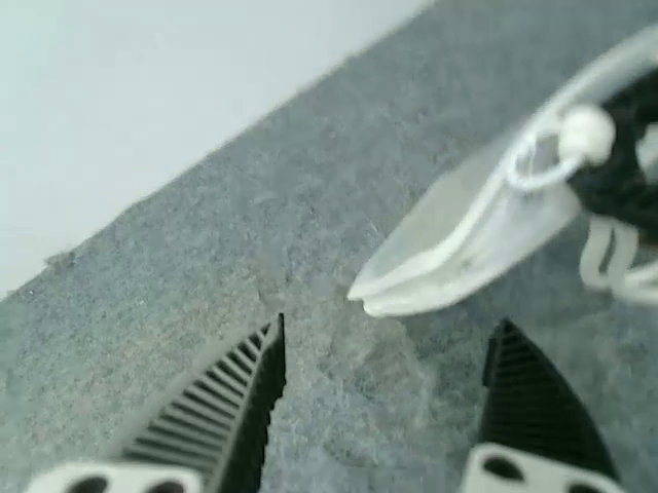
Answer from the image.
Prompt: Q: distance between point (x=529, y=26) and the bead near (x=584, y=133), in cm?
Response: 34.9 cm.

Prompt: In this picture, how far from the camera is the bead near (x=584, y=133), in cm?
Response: 11.9 cm.

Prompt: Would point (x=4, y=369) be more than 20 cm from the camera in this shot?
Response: Yes.

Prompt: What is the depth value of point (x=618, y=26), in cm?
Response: 36.7 cm.

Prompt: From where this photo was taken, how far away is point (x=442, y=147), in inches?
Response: 14.8 in.

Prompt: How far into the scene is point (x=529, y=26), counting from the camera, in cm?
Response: 40.6 cm.

